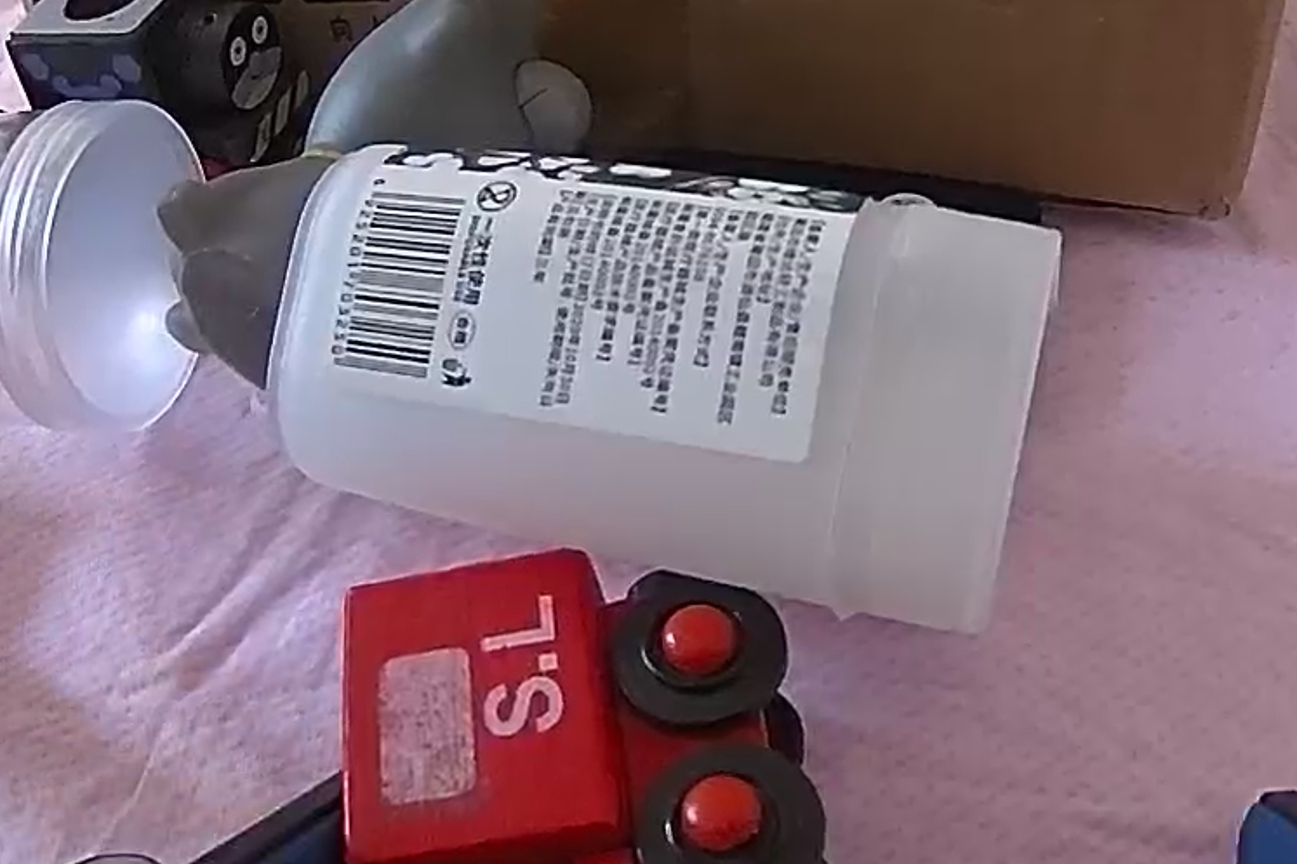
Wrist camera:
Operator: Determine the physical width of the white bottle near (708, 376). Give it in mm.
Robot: 40 mm
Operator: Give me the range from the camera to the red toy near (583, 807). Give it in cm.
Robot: 11.9 cm
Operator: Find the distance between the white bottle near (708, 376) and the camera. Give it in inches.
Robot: 5.0 in
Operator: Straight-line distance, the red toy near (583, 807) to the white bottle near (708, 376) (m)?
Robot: 0.043 m
